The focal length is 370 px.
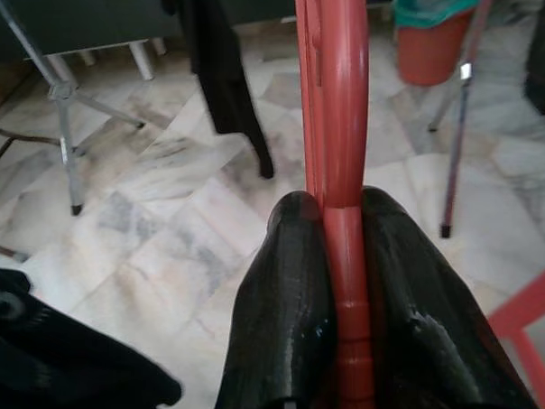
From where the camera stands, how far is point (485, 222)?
85.0cm

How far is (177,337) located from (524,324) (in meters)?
0.644

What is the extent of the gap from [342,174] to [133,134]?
1405 millimetres

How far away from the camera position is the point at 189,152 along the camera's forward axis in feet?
4.007

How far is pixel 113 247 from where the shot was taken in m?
0.990

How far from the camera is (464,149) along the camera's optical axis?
3.341 feet

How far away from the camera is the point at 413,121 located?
113.3cm

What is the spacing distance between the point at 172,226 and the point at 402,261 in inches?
38.94

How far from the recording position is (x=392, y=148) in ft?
3.487

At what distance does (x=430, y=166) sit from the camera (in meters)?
0.989

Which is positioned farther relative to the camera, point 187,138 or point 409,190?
point 187,138

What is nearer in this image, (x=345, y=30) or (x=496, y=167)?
(x=345, y=30)

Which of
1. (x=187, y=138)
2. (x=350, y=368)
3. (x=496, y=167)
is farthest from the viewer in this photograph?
(x=187, y=138)

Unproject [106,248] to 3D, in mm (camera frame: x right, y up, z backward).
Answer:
(-452, -120, -992)

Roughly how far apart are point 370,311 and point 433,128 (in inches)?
44.68

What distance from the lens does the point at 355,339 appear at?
0.066 m

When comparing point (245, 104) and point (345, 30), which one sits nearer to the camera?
point (345, 30)

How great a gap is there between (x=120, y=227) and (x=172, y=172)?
9.43 inches

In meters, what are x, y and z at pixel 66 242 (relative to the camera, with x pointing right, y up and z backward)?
(-0.587, -0.108, -1.033)

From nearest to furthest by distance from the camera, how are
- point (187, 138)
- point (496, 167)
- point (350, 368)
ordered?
1. point (350, 368)
2. point (496, 167)
3. point (187, 138)

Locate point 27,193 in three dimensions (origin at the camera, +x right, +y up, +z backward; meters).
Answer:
(-0.823, 0.037, -1.215)

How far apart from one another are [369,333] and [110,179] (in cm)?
125.9

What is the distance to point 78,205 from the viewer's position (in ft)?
3.589
